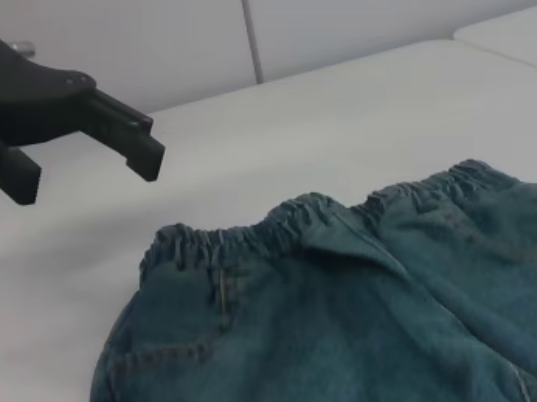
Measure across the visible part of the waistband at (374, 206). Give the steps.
True size ≈ 23.2 cm
Opposite edges: (143, 260), (508, 176)
Apparent size = √((508 − 143)² + (260 − 176)²) = 375 px
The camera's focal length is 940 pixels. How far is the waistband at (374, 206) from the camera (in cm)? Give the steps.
Depth = focal length × true size ÷ apparent size = 940 × 23.2 ÷ 375 = 58.2 cm
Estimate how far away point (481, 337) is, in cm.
42.0
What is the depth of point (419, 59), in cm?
88.9
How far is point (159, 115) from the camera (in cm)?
86.4
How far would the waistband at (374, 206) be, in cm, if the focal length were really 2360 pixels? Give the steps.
Depth = focal length × true size ÷ apparent size = 2360 × 23.2 ÷ 375 = 146.0 cm
